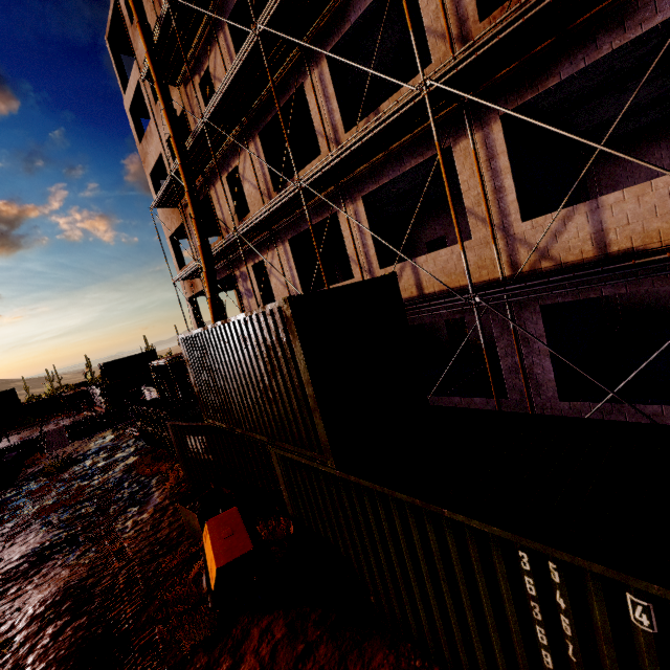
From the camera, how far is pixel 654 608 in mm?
2299

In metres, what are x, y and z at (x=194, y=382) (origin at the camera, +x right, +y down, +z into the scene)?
(-3.97, 1.34, 9.45)

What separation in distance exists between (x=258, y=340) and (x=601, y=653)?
5279 mm

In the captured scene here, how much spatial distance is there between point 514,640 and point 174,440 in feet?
34.7

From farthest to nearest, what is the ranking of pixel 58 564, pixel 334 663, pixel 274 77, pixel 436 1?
pixel 274 77 → pixel 58 564 → pixel 436 1 → pixel 334 663

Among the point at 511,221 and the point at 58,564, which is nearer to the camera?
the point at 511,221

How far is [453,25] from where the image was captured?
7.02 m

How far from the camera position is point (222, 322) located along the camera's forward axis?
6.72 metres

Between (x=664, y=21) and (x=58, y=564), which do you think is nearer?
(x=664, y=21)

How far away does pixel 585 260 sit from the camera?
21.2 feet

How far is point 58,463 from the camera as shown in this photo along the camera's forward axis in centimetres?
2008

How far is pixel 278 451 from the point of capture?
20.5 feet

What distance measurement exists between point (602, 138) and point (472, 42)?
36.2 ft

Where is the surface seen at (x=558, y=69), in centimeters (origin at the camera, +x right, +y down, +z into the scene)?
(402, -478, 603)

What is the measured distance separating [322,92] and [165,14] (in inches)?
281

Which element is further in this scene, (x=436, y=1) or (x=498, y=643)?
(x=436, y=1)

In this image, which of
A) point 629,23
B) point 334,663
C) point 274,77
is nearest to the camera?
point 334,663

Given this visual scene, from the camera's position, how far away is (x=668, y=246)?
17.9 ft

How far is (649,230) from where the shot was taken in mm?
5734

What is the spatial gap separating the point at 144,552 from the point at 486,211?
11.6 metres

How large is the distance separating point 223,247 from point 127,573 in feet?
36.2

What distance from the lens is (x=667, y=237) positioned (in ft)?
18.4

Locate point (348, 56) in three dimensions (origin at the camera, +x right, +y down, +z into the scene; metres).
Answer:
(0.41, -8.71, 10.45)
